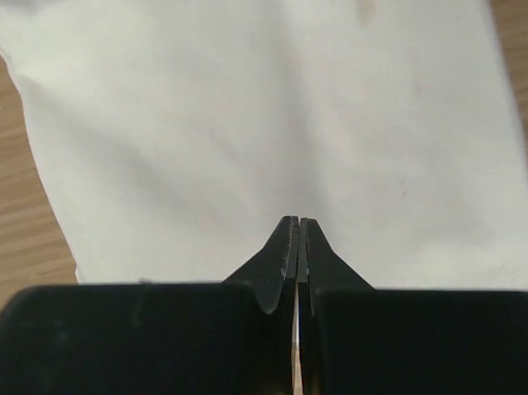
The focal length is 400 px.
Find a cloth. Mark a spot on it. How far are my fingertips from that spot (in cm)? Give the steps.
Where the fingertips would meet: pixel (298, 226), depth ≈ 14.9 cm
Cloth: pixel (220, 85), depth ≈ 23.0 cm
Forward = object depth - fingertip depth = 23.0 - 14.9 = 8.1 cm
Right of the fingertips ≈ -4.6 cm
Down from the fingertips ≈ -7.0 cm
Distance = sqrt(forward^2 + right^2 + down^2) = sqrt(8.1^2 + (-4.6)^2 + (-7.0)^2) = 11.7 cm
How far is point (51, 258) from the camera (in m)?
0.248
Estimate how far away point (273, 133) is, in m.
0.231
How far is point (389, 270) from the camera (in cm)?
23.5
